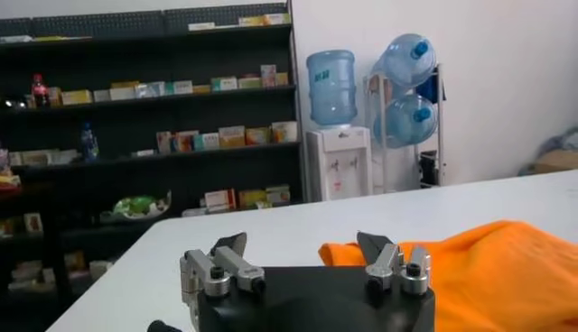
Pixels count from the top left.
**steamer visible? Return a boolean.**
false

**Which object, the orange cloth located at <488, 270> or the spot at pixel <549, 28>, has more distance to the camera? Use a full sentence.**
Comparing the orange cloth located at <488, 270> with the spot at pixel <549, 28>, the object at greater depth is the spot at pixel <549, 28>.

**distance from the spot at pixel <98, 131> to the spot at pixel <153, 103>? Use a full sentence.**
Measured in 3D, the distance from the spot at pixel <98, 131> to the spot at pixel <153, 103> is 41 cm.

